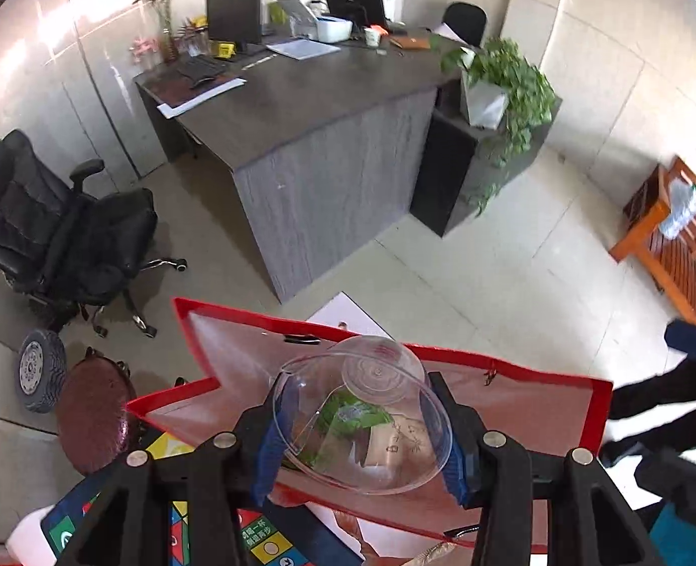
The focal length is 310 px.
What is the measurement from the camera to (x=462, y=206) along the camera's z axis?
135.0 cm

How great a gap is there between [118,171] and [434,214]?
207.0 cm

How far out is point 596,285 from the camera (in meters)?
1.38

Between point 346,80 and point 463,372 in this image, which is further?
point 346,80

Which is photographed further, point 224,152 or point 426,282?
point 426,282

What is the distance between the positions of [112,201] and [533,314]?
2028 mm

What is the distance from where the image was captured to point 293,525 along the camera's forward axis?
1.022 ft

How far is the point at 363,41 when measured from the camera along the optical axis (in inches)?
46.31

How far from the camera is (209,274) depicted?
1392mm

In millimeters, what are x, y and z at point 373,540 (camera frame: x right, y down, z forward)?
(31, 335, 302)

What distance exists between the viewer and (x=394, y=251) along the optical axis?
144.3 centimetres

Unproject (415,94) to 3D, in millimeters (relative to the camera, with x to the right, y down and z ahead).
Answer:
(219, -635, 882)

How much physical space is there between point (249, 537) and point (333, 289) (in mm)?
1095

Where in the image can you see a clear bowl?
[362, 416]

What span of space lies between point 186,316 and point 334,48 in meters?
1.42

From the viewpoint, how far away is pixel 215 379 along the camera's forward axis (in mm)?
148

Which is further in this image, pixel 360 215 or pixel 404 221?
pixel 404 221

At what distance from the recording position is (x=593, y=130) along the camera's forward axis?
63.21 inches
